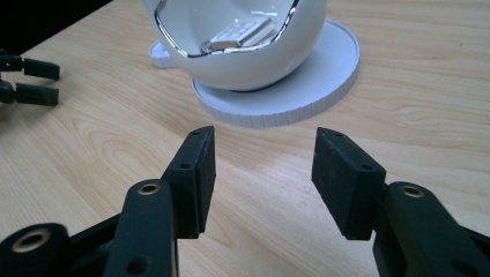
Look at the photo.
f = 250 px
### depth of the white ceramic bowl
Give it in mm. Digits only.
235

